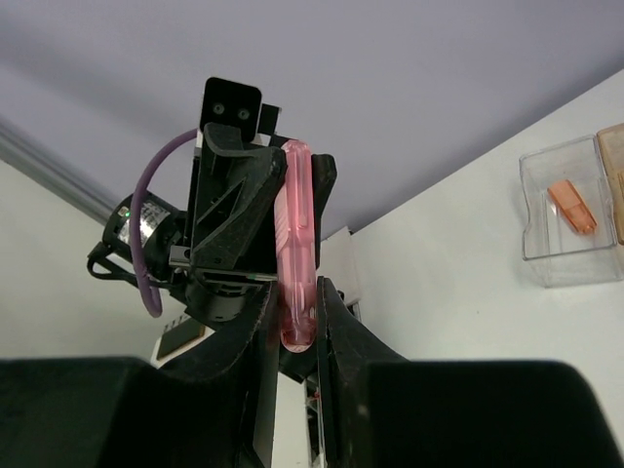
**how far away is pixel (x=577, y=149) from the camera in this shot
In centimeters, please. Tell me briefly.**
The range from the camera to pixel (x=577, y=149) is 44.1 cm.

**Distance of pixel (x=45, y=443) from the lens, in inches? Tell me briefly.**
Pixel (x=45, y=443) lies at roughly 1.2 in from the camera.

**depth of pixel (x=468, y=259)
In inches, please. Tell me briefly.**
The distance between the lens and pixel (x=468, y=259) is 20.2 in.

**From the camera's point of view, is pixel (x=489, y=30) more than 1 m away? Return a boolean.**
False

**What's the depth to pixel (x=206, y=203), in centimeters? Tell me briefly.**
From where the picture was taken, pixel (x=206, y=203) is about 22.6 cm away.

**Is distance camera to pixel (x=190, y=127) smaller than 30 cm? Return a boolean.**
False

